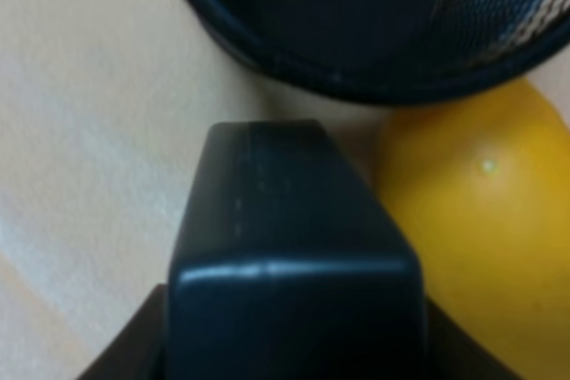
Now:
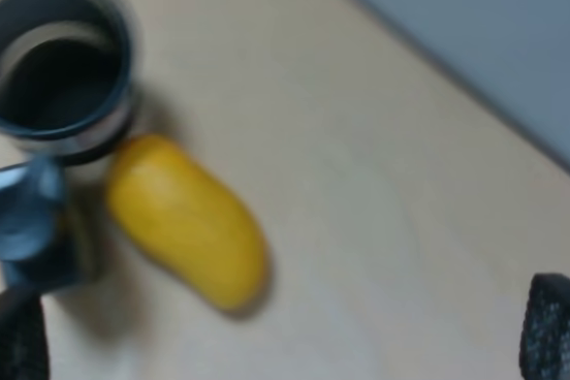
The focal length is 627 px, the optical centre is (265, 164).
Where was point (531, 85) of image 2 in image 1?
out of view
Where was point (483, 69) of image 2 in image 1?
out of view
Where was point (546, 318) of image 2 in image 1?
on the gripper
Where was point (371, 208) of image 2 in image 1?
out of view
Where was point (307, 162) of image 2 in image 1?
out of view
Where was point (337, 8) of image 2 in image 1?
out of view
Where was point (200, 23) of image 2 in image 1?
out of view
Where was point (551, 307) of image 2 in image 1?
on the gripper
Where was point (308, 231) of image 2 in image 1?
out of view
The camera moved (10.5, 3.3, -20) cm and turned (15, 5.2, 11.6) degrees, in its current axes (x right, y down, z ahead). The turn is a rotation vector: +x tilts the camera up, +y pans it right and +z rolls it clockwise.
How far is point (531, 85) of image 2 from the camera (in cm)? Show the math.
Match in image 1: out of view, so can't triangulate
Depth ≈ 44.3 cm
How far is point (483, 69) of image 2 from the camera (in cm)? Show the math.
Match in image 1: out of view, so can't triangulate
Depth ≈ 45.5 cm
